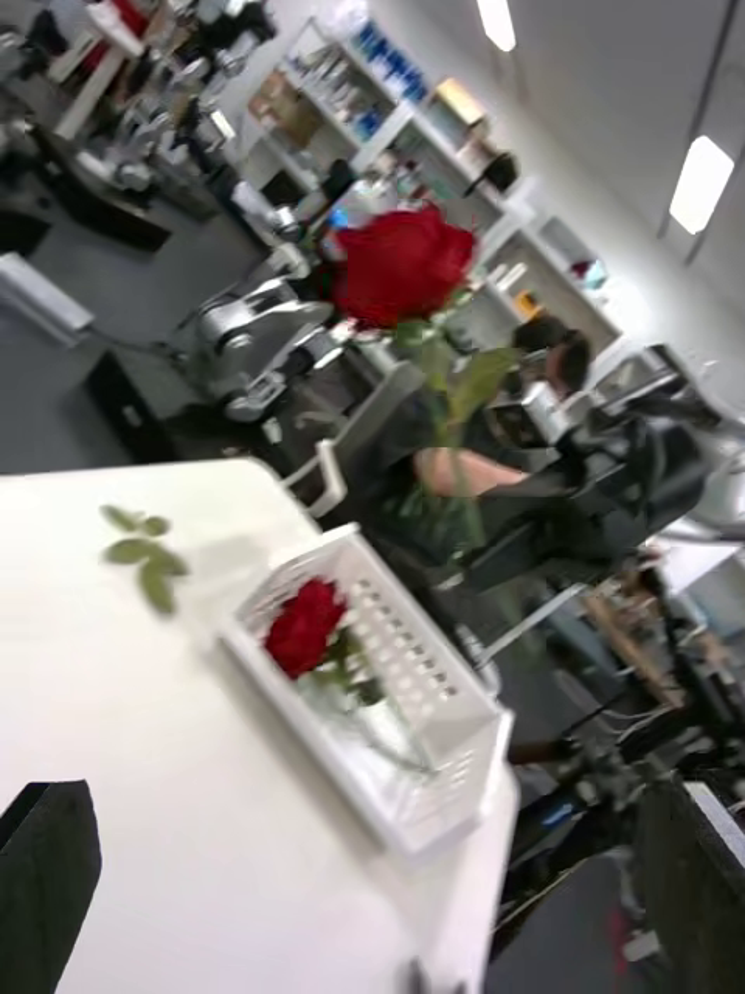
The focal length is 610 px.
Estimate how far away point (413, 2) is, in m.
5.309
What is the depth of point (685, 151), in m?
3.974
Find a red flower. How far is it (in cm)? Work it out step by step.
Position in the image: (303, 629)
Edge pixels: (278, 615), (327, 638)
Span in the image = sqrt((327 - 278)^2 + (638 - 615)^2) = 54 px
Actual span: about 6.7 cm
Depth = focal length * actual span / span in the image = 610 * 6.7 / 54 = 75.7 cm
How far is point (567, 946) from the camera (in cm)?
212.3
